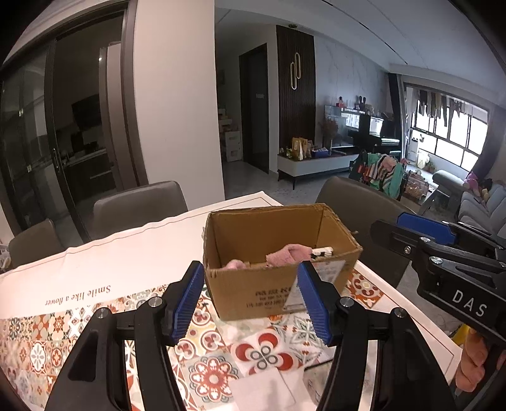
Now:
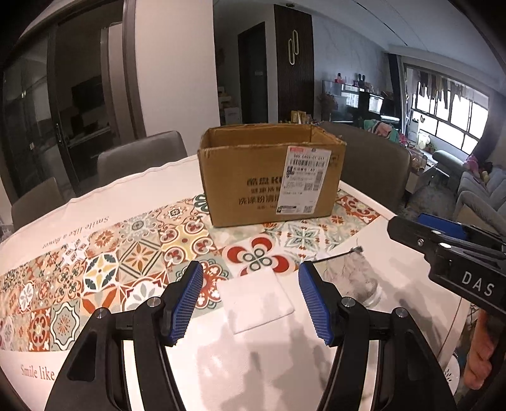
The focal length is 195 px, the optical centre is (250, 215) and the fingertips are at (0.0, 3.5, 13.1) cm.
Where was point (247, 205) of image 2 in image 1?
[255, 307]
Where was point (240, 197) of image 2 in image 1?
[248, 302]
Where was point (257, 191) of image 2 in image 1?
[266, 299]
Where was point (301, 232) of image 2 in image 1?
[306, 325]
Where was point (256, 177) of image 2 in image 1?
[265, 289]
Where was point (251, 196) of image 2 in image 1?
[259, 302]
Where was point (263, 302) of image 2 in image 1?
[269, 397]
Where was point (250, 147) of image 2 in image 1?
[261, 268]
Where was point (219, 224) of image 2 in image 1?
[226, 318]
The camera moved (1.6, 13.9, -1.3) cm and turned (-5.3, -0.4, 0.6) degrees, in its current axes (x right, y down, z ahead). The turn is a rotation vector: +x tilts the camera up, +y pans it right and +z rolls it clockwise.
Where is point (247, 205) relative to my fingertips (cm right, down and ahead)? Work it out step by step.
Match in image 1: (255, 307)
Lens distortion: too large to triangulate
Depth ≈ 31.9 cm
Right of the camera = (x - centre x) × depth / focal length = (247 - 250) × 31.9 / 195 = -0.5 cm
Down from the camera = (y - centre y) × depth / focal length = (205 - 215) × 31.9 / 195 = -1.6 cm
From the fingertips = (right, down, depth) - fingertips = (-0.5, -1.6, 31.9) - (0.0, 3.5, 13.1) = (-0.5, -5.1, 18.8) cm
Would closing now pinch that exact spot? no
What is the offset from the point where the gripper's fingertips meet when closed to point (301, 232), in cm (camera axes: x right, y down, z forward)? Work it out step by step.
Match in image 1: (306, 325)
Lens distortion: too large to triangulate
Depth ≈ 33.0 cm
Right of the camera ≈ 8.9 cm
Down from the camera ≈ 2.9 cm
From the fingertips = (right, down, depth) - fingertips = (8.9, 2.9, 33.0) - (0.0, 3.5, 13.1) = (8.9, -0.6, 19.9) cm
Would closing now pinch that exact spot? no
